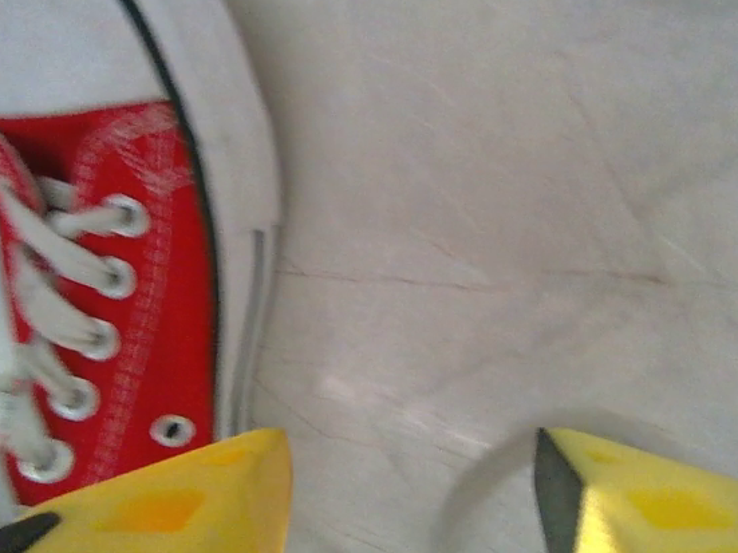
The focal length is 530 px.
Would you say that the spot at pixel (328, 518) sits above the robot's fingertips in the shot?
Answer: no
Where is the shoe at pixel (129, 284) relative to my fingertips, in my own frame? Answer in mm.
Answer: left: 67 mm, up: 12 mm and forward: 41 mm
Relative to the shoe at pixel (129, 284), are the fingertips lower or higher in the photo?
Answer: lower
